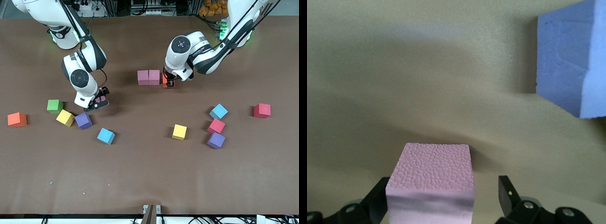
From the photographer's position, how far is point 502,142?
0.171 m

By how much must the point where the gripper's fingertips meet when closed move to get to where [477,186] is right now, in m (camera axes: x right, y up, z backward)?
(0.032, -0.017, -0.024)

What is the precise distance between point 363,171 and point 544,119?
18.1 centimetres

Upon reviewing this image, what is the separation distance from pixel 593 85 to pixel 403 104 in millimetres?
135

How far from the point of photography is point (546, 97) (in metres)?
0.138

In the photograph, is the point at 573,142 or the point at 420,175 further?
the point at 573,142

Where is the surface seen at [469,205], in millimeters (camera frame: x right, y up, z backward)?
(8, -62, -120)

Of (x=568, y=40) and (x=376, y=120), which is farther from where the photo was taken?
(x=376, y=120)

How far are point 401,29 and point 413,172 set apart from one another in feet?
0.354

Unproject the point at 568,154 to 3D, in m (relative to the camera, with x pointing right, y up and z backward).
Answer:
(0.110, -0.042, -0.178)

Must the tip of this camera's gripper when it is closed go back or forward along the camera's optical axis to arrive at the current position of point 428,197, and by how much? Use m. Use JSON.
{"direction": "back", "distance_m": 0.046}

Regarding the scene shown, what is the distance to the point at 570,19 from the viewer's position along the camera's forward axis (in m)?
0.101

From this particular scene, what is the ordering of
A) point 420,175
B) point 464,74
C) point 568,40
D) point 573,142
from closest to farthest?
point 568,40 → point 420,175 → point 464,74 → point 573,142

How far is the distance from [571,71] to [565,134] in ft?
0.285

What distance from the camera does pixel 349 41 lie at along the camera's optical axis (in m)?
0.139

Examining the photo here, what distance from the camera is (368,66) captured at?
146mm

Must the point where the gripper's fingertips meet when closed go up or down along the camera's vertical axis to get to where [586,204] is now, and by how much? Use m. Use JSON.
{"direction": "down", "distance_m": 0.042}

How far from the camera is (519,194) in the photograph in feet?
0.632

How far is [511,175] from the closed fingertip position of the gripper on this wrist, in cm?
6.9

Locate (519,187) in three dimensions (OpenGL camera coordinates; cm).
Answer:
(6.6, -7.9, -19.0)

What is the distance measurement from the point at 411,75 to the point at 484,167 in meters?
0.112

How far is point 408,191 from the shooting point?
116mm

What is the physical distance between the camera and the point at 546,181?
188 mm

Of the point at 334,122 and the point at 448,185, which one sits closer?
the point at 448,185

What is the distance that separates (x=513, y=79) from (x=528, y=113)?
1.38 inches

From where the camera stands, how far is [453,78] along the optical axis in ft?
0.495

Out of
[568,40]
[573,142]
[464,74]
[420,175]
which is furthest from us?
[573,142]
